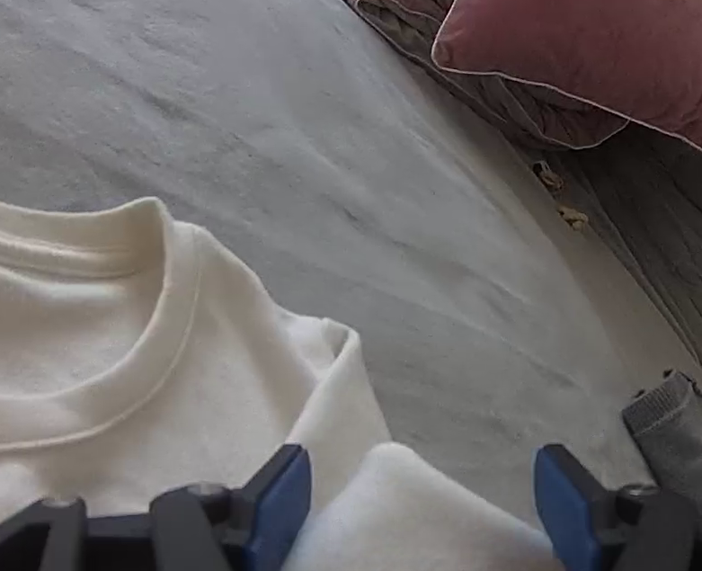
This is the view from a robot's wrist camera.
If I'm looking through this camera, how far away is pixel (608,94)? Reply in plain English. -> The camera is 661 mm from pixel (608,94).
how far apart pixel (273,165) and pixel (151,310)
Reply in plain English. -> Close to 137 mm.
what depth is pixel (113,292) at
Reply in plain English. -> Depth: 172 mm.
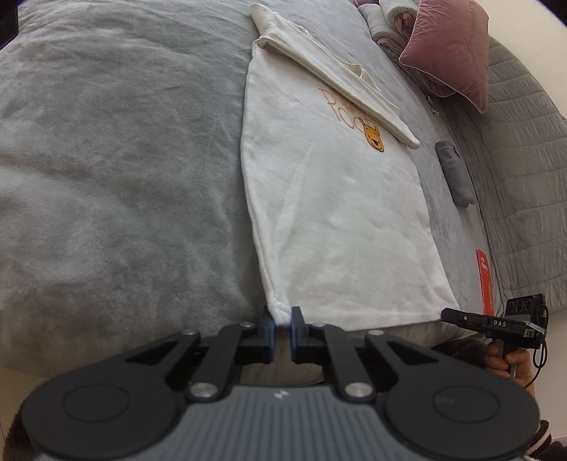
If I'm looking through this camera, how far away is pixel (87,388)? Reply in plain English. -> The camera is 49 mm from pixel (87,388).
how far apart pixel (395,158) and pixel (162,47)
Reply in plain English. -> Close to 362 mm.
what depth is pixel (134,146) at
Reply in plain English. -> Depth: 138 mm.
